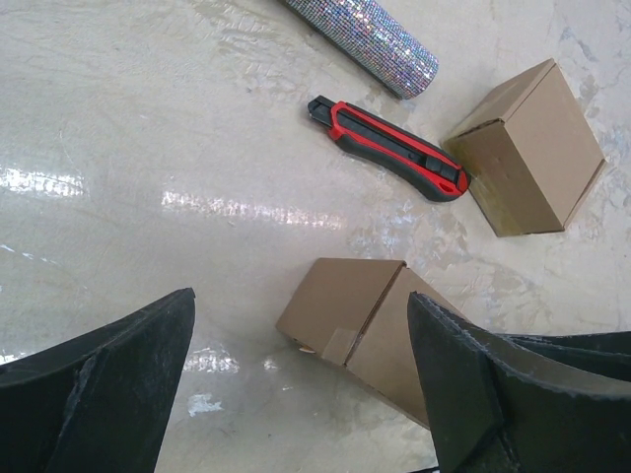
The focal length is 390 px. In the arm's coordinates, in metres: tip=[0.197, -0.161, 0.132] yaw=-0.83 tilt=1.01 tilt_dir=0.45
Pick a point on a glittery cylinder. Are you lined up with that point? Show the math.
Glittery cylinder: pixel (358, 25)
Where the gripper would land, going straight down: (230, 292)
Offset right in the picture ≈ 0.075 m
Offset up in the picture ≈ 0.190 m
Picture right, in the arm's axes = (cos(yaw), sin(yaw)) = (cos(-0.83), sin(-0.83)) = (0.675, -0.738)
Picture up, in the arm's axes = (-sin(yaw), cos(yaw)) = (0.738, 0.675)
Move = offset right × picture right + offset up × picture up = 0.075 × (0.675, -0.738) + 0.190 × (0.738, 0.675) = (0.191, 0.073) m
Target = tip + move = (0.197, -0.161) + (0.191, 0.073) = (0.388, -0.088) m
Distance to move = √(0.191² + 0.073²) = 0.204 m
Lined up (within 0.02 m)? 0.204 ≥ 0.02, so no
